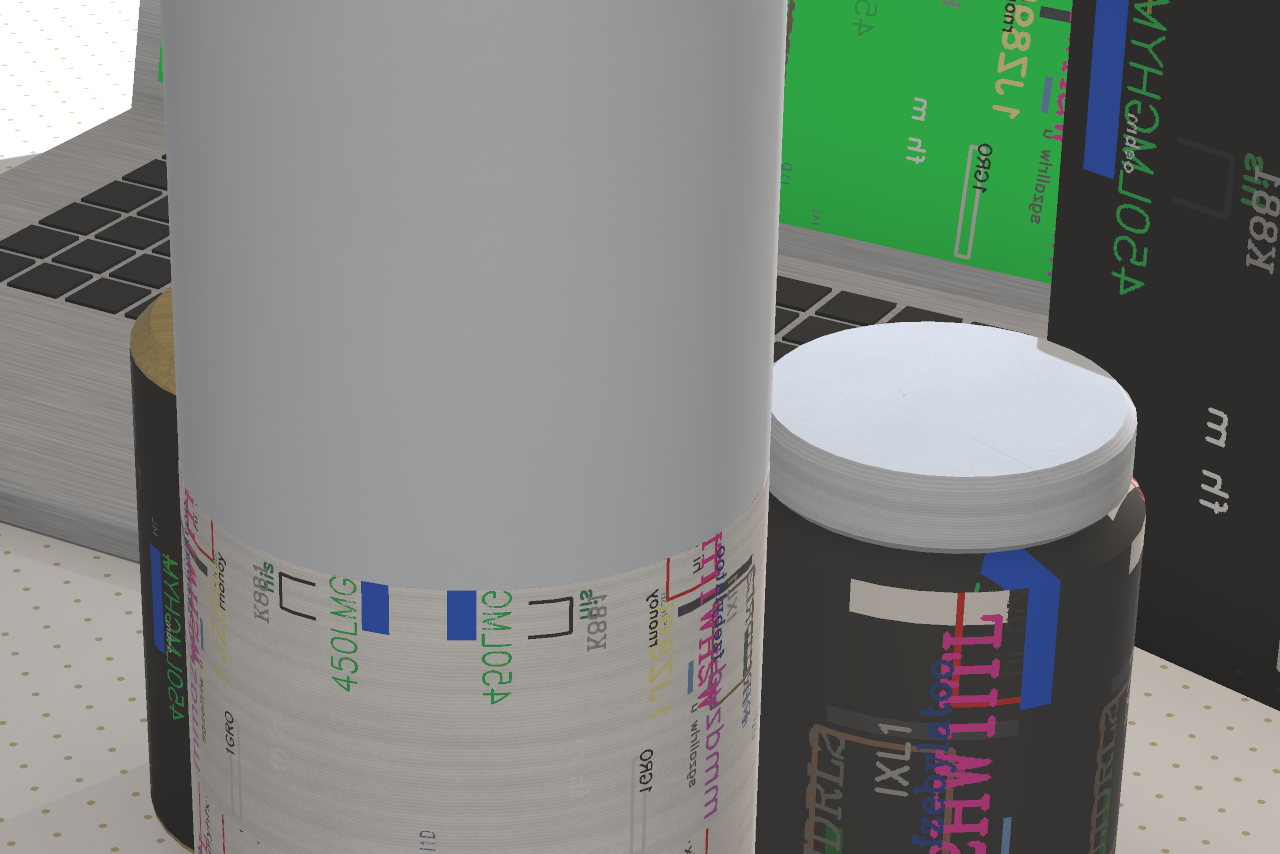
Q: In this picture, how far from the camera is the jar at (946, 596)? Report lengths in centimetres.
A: 62.0
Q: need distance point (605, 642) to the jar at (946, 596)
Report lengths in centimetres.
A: 13.1
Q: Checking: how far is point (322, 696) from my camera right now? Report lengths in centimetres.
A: 50.7
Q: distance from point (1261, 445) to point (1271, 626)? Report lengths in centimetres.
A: 4.1
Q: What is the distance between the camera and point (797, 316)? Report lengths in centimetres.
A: 93.0
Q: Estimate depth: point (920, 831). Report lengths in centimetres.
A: 64.2
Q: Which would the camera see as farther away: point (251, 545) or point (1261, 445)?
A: point (1261, 445)
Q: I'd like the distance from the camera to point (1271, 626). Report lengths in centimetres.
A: 76.9
